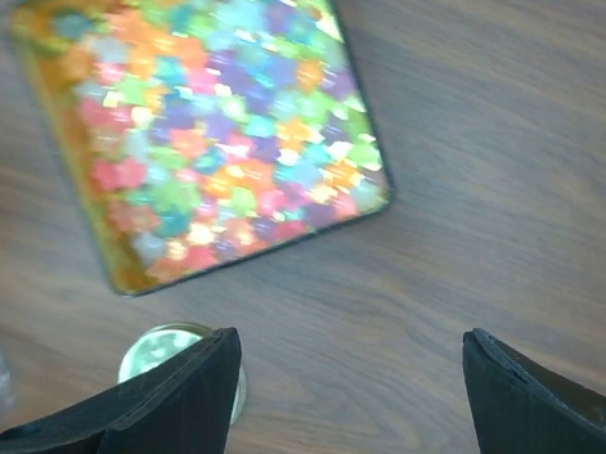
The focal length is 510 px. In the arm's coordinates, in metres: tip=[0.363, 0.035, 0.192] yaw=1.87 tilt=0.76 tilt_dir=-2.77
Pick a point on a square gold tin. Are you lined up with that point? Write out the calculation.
Square gold tin: pixel (209, 113)
Spot straight below the gripper: (369, 270)
Offset right in the picture ~ -0.098 m
Offset up in the picture ~ 0.097 m
Picture right, in the arm's axes = (cos(yaw), sin(yaw)) = (cos(1.87), sin(1.87)) = (-0.295, 0.956)
Picture up, in the arm's axes = (-sin(yaw), cos(yaw)) = (-0.956, -0.295)
Move = offset right * picture right + offset up * picture up = -0.098 * (-0.295, 0.956) + 0.097 * (-0.956, -0.295) = (-0.064, -0.122) m
Goal = tip + move = (0.363, 0.035) + (-0.064, -0.122) = (0.299, -0.087) m
Length of the move = sqrt((-0.064)**2 + (-0.122)**2) = 0.138 m
Lined up (within 0.02 m)? 0.138 >= 0.02, so no
